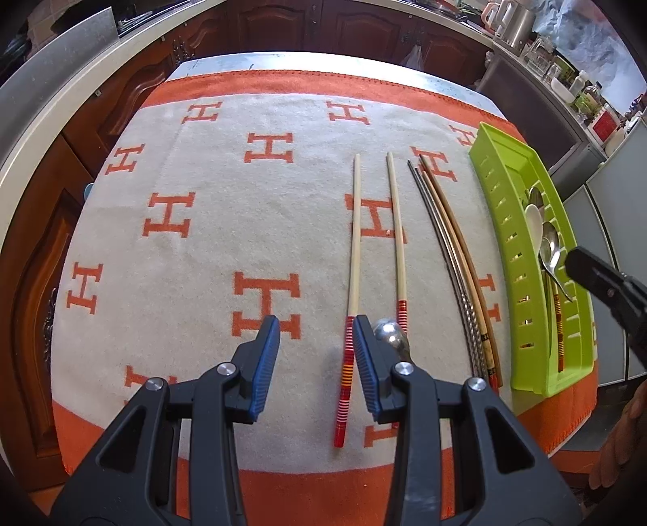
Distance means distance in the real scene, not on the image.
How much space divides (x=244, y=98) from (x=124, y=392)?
0.328 m

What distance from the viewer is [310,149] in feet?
0.735

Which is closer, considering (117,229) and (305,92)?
(117,229)

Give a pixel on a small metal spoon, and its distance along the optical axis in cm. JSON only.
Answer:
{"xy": [390, 334], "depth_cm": 15.7}

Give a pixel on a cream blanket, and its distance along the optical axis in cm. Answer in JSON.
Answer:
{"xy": [210, 251], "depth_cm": 17.3}

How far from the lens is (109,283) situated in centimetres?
15.2

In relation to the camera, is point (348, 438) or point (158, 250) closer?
point (348, 438)

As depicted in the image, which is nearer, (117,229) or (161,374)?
(161,374)

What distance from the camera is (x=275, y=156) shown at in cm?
21.7

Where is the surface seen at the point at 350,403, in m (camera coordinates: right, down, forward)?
(0.022, 0.097, 0.140)

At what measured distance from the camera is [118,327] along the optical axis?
0.140 metres

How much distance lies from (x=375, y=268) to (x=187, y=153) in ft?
0.689

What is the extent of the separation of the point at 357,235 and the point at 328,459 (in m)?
0.163

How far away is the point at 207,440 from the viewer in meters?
0.047

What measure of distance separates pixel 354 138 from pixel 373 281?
0.153 m

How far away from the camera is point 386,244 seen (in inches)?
7.47

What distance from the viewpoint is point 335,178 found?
0.695ft

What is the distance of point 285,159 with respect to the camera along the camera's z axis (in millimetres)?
216

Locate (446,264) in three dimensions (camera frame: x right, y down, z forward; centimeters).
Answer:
(10.9, 0.9, 18.8)
